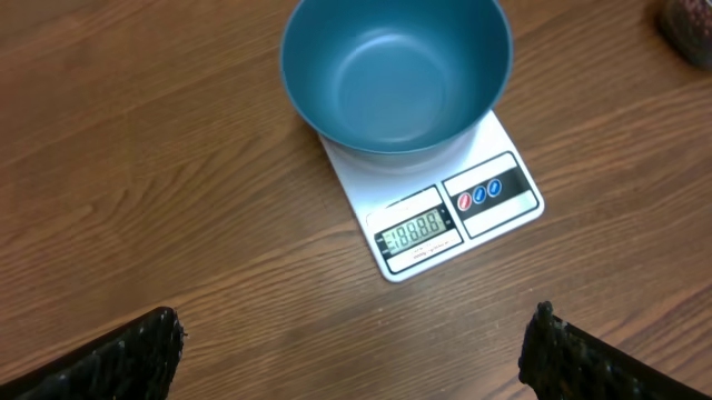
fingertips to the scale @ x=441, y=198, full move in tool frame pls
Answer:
7.2cm right; 6.3cm down; 21.1cm forward
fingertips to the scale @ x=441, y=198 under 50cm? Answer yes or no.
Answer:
yes
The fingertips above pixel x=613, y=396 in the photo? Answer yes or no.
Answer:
yes
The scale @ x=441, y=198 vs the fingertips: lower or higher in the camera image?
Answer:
higher
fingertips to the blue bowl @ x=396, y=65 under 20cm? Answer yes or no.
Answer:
no
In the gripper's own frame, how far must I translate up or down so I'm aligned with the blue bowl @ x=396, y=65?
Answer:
3.9cm up
